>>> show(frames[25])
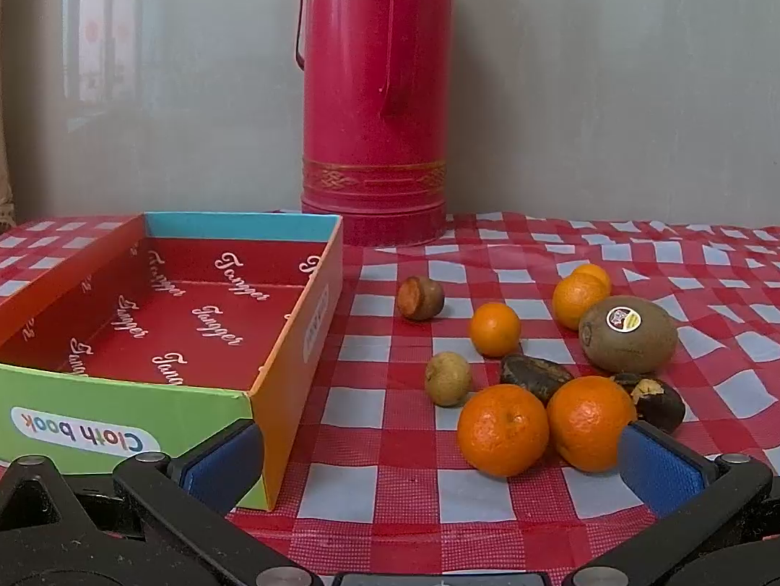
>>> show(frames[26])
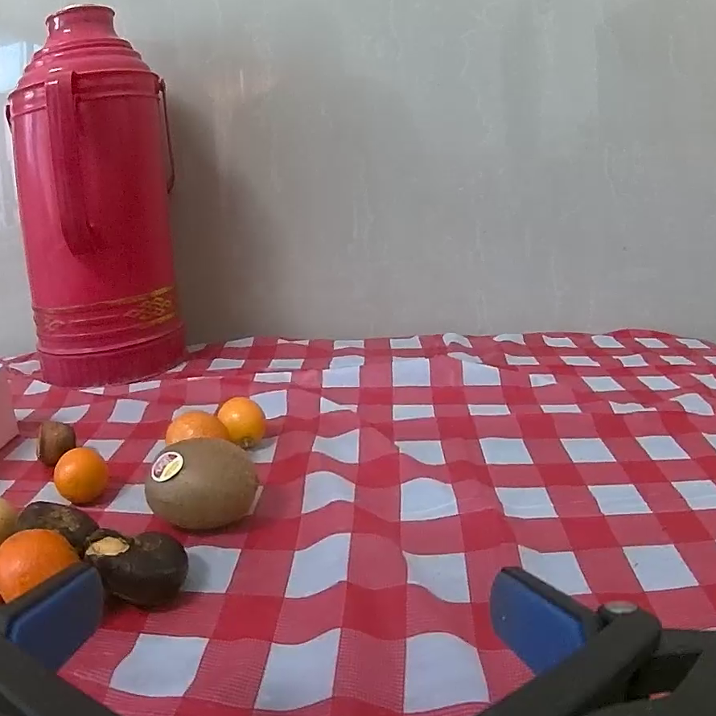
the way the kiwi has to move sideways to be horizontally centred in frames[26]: right.
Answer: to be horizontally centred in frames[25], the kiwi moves left.
